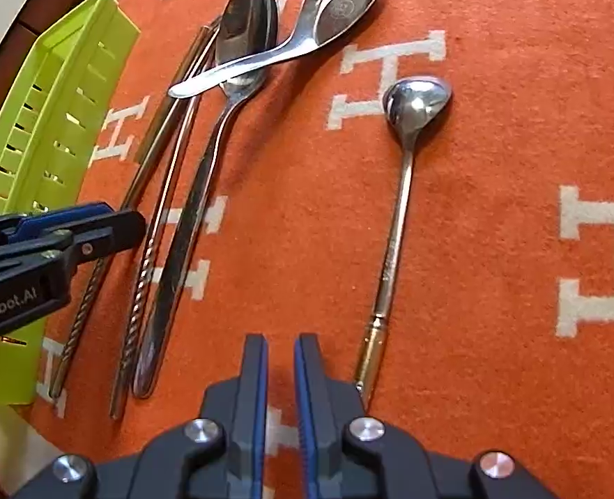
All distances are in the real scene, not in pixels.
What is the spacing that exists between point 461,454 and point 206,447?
0.243 ft

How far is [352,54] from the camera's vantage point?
0.170 meters

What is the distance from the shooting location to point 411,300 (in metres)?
0.129

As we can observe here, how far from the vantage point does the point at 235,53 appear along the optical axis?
0.186 meters

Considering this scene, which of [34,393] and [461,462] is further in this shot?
[34,393]

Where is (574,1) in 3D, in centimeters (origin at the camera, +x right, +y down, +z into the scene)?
(11.0, -9.8, 12.5)

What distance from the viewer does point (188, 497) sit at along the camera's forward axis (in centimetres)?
6.5

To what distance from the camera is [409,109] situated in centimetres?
14.2

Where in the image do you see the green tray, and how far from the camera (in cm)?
[53,146], 22.4 cm

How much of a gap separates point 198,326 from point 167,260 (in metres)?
0.036

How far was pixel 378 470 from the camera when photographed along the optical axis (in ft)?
0.239

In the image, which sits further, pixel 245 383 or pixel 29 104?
pixel 29 104

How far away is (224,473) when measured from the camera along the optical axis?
0.236 ft

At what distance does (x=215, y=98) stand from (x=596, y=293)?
0.188 meters

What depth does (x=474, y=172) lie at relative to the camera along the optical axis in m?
0.131

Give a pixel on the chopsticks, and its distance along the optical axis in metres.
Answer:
(163, 201), 0.194 metres

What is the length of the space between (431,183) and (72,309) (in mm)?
196

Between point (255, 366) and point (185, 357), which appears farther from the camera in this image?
point (185, 357)

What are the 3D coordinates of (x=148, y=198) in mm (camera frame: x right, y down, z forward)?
(-81, -26, 206)
